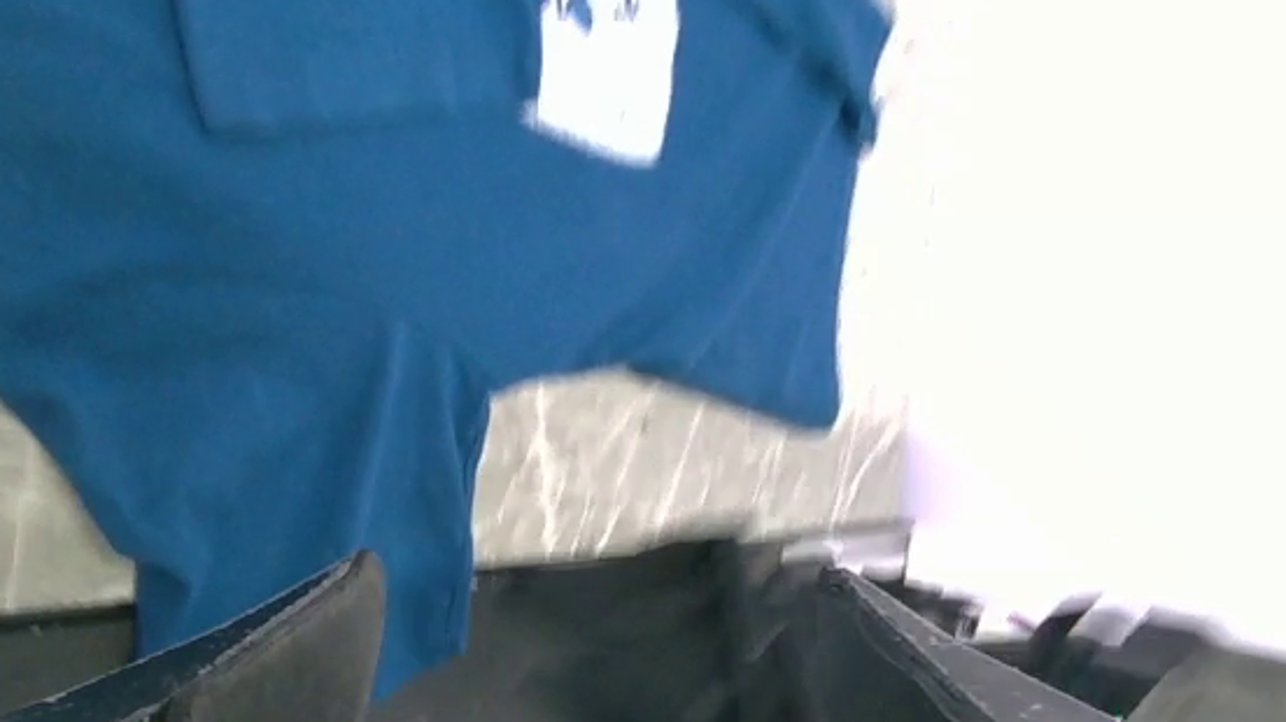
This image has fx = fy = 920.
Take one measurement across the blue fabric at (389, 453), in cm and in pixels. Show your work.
Physical size ≈ 26.7 cm
Edge pixels: (389, 22), (389, 690)
Size in pixels = 690 − 22 = 668 px
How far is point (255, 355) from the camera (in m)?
0.321
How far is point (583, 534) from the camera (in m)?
0.491
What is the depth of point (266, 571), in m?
0.329
